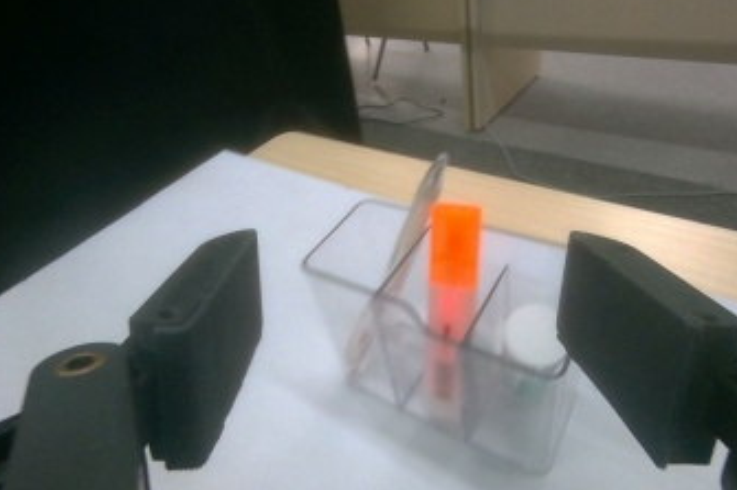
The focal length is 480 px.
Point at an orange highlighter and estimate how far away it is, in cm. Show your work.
Pixel: (449, 284)
Endpoints: (448, 420), (457, 203)
Span in the image = √((457 - 448)² + (420 - 203)²) = 217 px
Physical span ≈ 11.4 cm
Distance from the camera = focal length × physical span / span in the image = 480 × 11.4 / 217 = 25.2 cm
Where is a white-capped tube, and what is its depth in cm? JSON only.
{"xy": [533, 330], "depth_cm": 19.7}
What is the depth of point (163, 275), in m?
0.411
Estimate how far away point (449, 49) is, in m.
2.548
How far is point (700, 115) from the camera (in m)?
1.692
